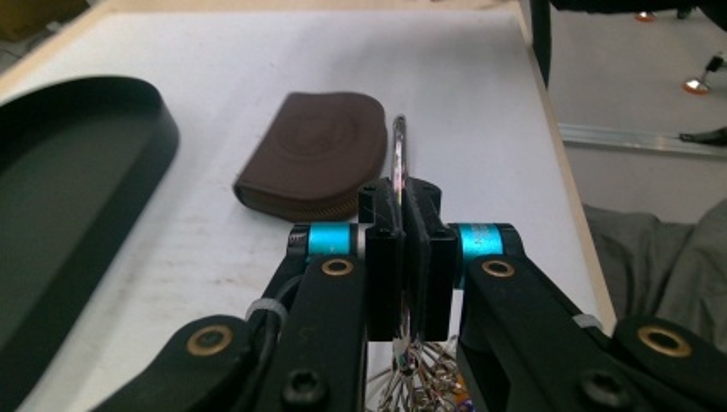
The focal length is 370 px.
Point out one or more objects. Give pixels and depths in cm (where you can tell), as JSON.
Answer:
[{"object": "thin key ring", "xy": [398, 150]}, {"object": "brown leather pouch", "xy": [316, 158], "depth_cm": 23.4}]

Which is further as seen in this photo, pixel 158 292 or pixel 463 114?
pixel 463 114

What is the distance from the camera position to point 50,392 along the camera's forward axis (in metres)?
0.182

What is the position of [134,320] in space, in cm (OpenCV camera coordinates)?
(-12.6, 6.2, 20.2)

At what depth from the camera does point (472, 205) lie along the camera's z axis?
0.780 ft

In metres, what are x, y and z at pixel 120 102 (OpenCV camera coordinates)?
(-0.213, -0.091, 0.323)

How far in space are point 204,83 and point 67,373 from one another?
0.848 ft

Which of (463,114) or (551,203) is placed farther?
(463,114)

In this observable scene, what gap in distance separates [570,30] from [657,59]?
1.236 feet

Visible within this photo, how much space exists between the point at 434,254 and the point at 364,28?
14.75 inches

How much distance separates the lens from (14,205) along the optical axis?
10.39 inches

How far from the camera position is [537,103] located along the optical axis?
29.8cm

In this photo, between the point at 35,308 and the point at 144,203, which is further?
the point at 144,203

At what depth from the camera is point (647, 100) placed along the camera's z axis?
4.373ft

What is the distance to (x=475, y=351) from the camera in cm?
7.7

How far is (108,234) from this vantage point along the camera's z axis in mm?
223

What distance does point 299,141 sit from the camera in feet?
0.806

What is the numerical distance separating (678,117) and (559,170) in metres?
1.416
